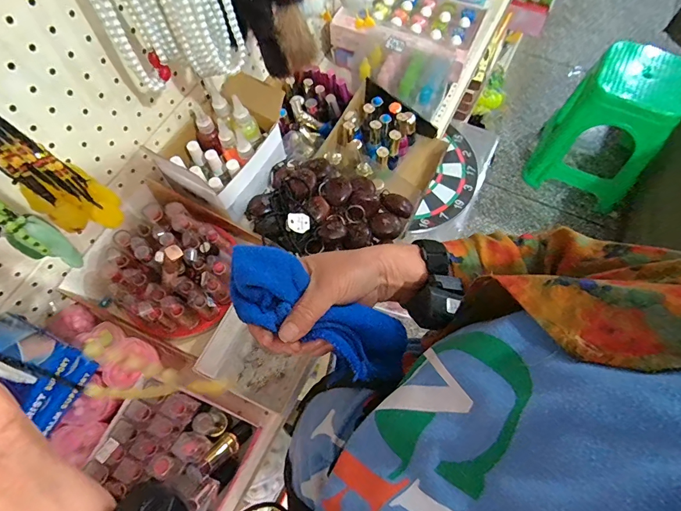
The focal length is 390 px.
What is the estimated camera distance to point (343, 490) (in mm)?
266

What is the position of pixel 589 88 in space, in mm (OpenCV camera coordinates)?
(804, -537, 1273)

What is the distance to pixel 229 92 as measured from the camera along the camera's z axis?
0.570 metres

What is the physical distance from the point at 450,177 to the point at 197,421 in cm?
75.9

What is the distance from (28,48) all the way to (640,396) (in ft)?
1.693

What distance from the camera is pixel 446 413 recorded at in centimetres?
26.3

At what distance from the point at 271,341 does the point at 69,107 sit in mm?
321

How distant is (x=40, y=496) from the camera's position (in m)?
0.183

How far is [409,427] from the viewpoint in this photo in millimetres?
271

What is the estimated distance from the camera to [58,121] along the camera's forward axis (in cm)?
39.9

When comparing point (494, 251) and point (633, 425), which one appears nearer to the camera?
point (633, 425)

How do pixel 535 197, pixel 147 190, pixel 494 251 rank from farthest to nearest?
pixel 535 197 > pixel 147 190 > pixel 494 251

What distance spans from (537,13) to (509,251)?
3.691ft

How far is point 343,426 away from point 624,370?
0.223m

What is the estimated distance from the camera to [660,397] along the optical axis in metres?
0.191

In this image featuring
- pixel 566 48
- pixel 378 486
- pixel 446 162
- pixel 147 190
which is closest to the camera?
pixel 378 486

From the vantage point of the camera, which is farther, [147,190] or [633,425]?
[147,190]

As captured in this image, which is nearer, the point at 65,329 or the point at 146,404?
the point at 146,404

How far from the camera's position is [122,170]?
1.621ft

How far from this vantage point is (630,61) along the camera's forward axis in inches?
51.53

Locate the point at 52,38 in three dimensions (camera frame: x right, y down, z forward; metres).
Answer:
(-0.258, -0.194, 0.364)

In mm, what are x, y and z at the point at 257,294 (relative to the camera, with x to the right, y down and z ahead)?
(-64, 31, 305)

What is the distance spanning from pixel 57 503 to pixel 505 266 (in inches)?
14.14
